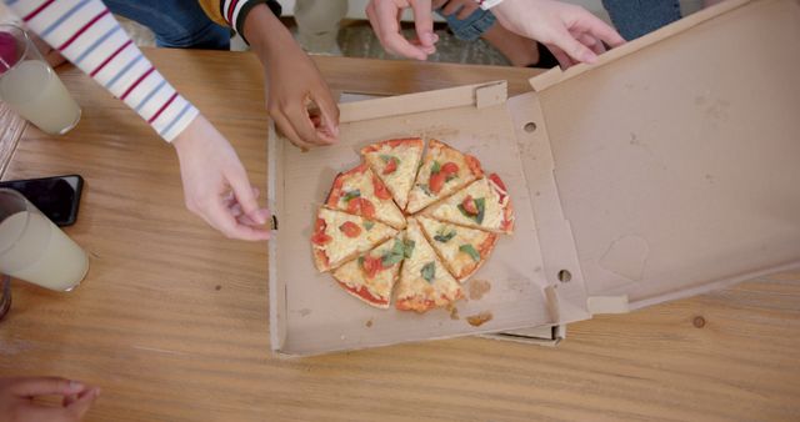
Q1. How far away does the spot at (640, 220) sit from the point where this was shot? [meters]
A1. 0.783 meters

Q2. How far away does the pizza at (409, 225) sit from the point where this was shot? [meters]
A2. 0.913 meters

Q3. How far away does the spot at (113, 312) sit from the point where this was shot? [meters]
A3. 0.827 meters

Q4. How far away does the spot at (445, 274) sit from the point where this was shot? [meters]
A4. 0.842 meters

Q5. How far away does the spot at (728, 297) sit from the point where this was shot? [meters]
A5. 0.788 meters

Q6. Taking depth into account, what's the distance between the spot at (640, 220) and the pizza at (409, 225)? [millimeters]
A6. 281 millimeters

